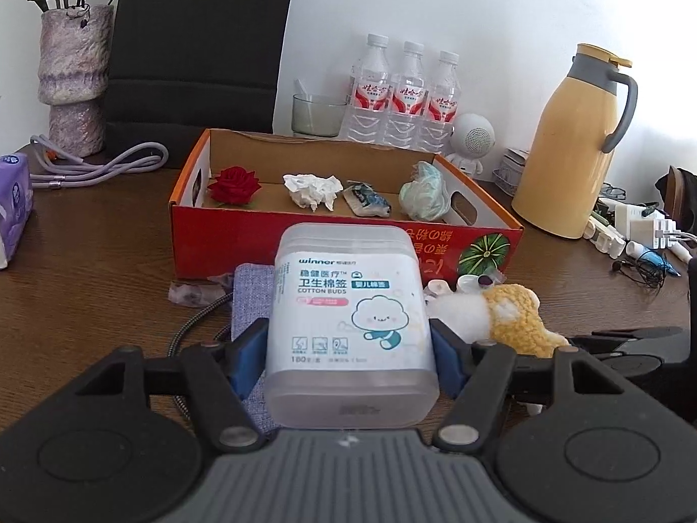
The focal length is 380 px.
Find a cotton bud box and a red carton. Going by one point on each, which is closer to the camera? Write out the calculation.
Cotton bud box: at (348, 319), depth ≈ 12.9 cm
Red carton: at (225, 238), depth ≈ 28.7 cm
Depths: 12.9 < 28.7
Answer: cotton bud box
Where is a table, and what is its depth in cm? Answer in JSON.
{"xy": [73, 324], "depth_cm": 22.4}
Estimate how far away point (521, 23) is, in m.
0.583
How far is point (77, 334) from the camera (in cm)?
21.8
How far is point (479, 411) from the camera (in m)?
0.067
